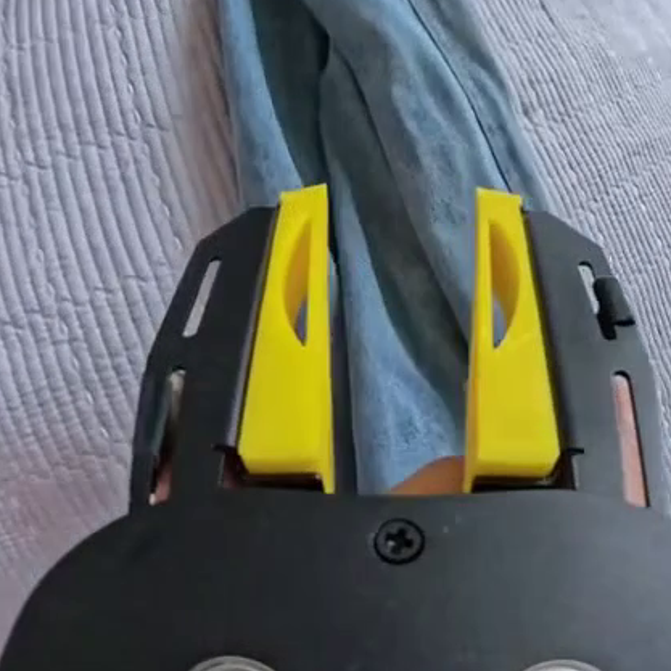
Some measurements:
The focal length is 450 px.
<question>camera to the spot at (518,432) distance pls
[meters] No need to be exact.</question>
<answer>0.07</answer>
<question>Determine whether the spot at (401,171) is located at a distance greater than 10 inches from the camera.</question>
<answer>no</answer>
